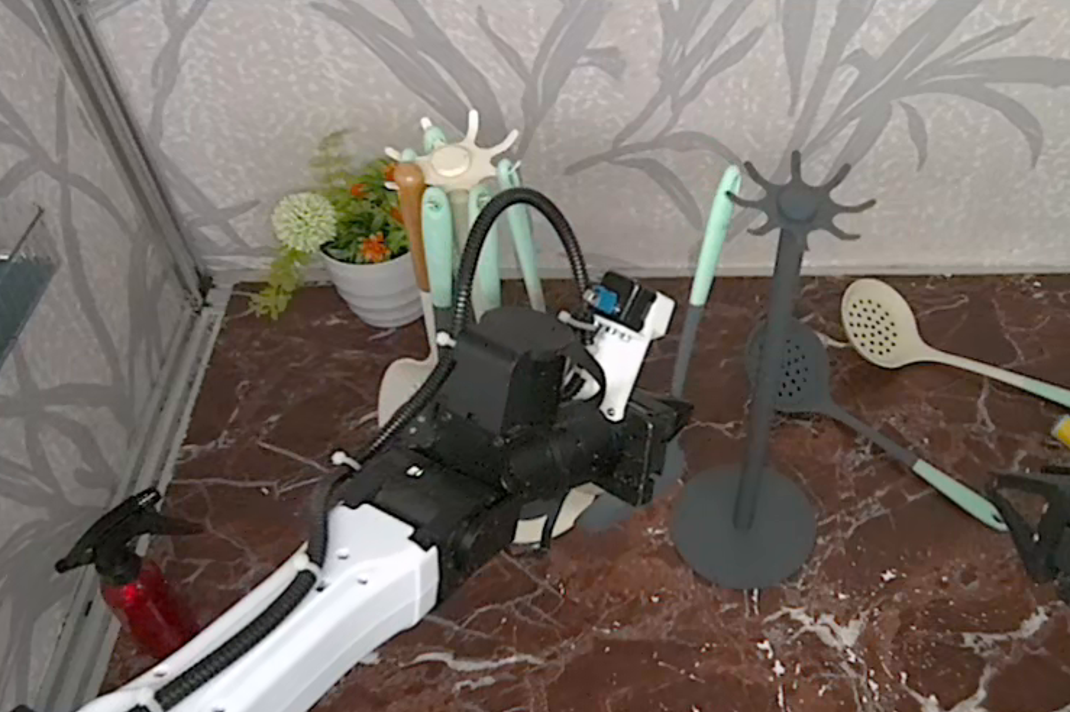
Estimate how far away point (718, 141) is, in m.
1.14
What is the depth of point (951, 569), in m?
0.99
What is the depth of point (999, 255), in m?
1.26
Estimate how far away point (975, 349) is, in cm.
116.8
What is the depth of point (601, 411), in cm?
71.0
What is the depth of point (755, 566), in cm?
99.7
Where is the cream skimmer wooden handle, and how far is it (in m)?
(411, 177), 0.726 m
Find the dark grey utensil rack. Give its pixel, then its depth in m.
(737, 528), 1.014 m
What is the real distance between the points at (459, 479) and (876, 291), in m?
0.68
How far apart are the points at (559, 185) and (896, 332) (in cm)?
40.4
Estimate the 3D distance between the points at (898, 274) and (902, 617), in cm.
44.4
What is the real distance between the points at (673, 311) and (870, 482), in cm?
41.5
